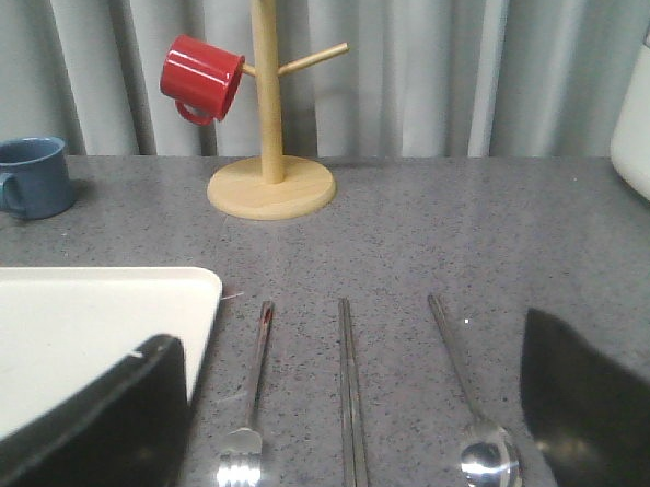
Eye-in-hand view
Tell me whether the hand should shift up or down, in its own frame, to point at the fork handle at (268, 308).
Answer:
down
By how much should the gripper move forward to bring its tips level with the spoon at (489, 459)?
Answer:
163mm
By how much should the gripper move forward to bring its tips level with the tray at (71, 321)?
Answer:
276mm
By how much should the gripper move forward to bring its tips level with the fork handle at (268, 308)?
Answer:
296mm
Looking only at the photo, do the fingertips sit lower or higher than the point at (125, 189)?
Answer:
lower
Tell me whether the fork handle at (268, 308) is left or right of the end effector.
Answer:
left
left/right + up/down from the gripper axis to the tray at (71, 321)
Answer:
left: 224mm / down: 154mm
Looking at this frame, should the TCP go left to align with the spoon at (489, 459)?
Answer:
no
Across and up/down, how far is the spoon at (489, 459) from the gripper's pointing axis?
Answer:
right: 83mm / down: 182mm
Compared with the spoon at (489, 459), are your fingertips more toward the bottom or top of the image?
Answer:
top
